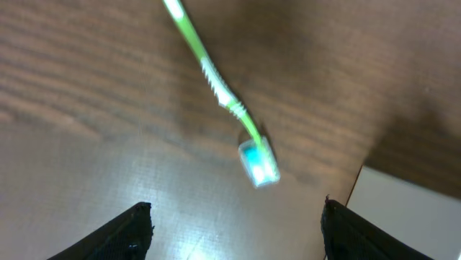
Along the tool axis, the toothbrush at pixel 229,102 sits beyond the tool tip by 105 millimeters.
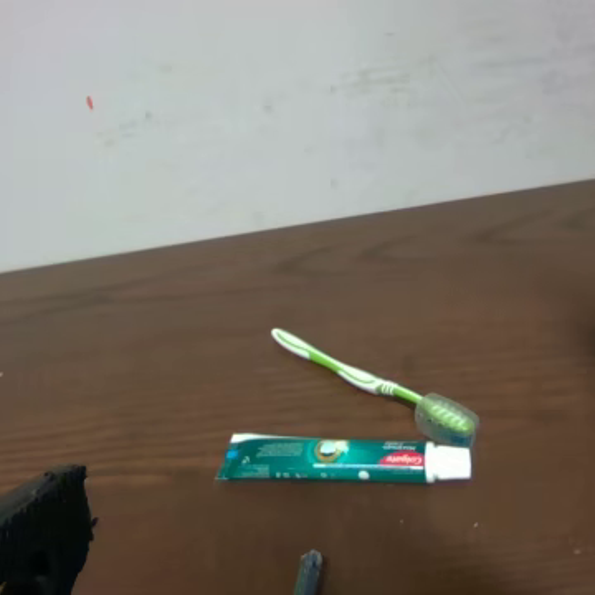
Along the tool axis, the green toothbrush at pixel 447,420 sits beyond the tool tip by 174 millimeters.
